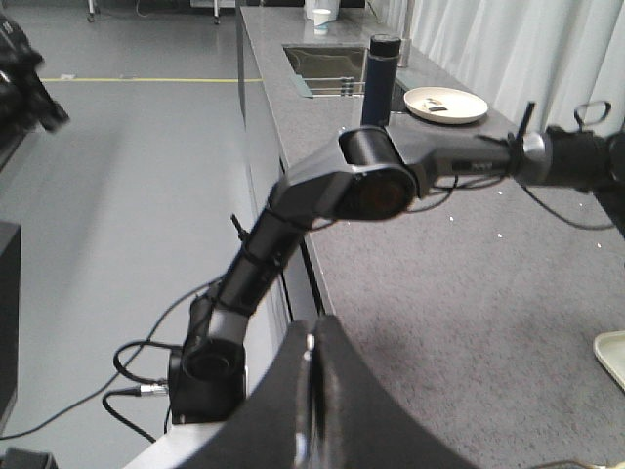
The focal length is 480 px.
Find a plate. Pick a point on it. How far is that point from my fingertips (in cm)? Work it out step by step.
Where the fingertips would meet: pixel (321, 355), depth ≈ 11.7 cm
Plate: pixel (433, 103), depth ≈ 131.5 cm
Forward = object depth - fingertip depth = 131.5 - 11.7 = 119.8 cm
Right of the fingertips ≈ 33.4 cm
Down from the fingertips ≈ -35.9 cm
Straight-line distance = √(forward² + right² + down²) = √(119.8² + 33.4² + (-35.9)²) = 129.4 cm
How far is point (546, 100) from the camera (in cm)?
117.0
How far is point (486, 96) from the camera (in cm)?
141.0
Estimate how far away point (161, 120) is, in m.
3.280
